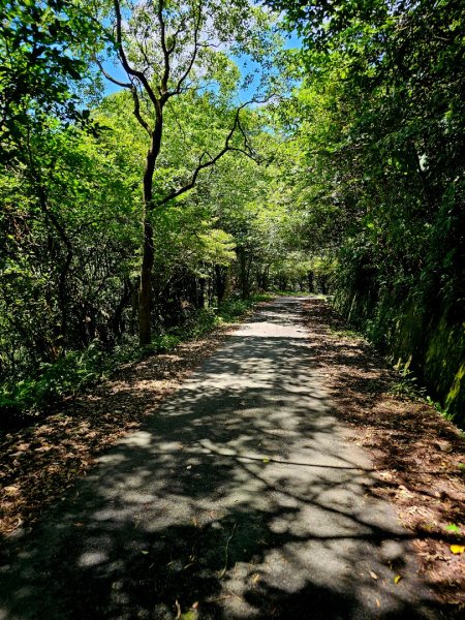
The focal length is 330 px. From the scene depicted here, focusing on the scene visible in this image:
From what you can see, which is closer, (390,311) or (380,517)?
(380,517)

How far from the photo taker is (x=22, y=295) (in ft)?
29.8

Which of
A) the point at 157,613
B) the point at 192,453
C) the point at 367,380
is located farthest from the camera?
the point at 367,380

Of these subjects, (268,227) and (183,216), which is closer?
(183,216)

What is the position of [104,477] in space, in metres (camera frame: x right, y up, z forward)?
(-1.42, -1.87, 3.69)

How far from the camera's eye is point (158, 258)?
13.1m

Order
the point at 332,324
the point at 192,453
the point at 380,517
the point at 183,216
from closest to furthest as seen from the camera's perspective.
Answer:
the point at 380,517
the point at 192,453
the point at 183,216
the point at 332,324

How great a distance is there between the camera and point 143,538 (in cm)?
278

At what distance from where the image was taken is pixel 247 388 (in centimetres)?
664

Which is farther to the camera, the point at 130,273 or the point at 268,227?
the point at 268,227

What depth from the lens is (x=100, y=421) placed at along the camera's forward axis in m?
5.22

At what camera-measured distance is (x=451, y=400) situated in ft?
16.2

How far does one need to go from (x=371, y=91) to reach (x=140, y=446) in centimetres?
715

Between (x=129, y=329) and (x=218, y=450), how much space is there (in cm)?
1508

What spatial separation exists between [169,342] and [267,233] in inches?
457

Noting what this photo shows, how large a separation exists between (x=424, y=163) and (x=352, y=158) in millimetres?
1955

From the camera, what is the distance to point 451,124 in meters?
4.84

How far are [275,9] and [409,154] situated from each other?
10.1 feet

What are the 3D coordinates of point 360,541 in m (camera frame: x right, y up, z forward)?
(1.05, -1.90, 2.72)

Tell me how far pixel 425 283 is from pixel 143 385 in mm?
6097

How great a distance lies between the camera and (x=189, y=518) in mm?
3023

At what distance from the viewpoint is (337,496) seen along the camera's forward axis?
329 centimetres

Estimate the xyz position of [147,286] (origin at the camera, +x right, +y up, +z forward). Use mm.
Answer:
(-2637, 719, 10250)
